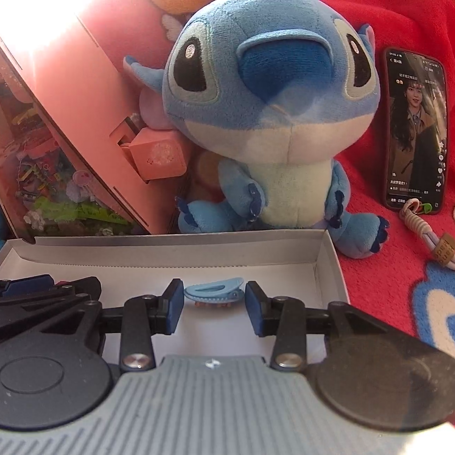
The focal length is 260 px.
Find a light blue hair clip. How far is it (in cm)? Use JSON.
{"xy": [223, 293], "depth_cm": 15.3}
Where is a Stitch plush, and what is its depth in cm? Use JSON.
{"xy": [272, 86], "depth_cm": 11.0}
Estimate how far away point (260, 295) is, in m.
0.107
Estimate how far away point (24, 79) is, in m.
0.109
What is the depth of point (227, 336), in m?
0.152
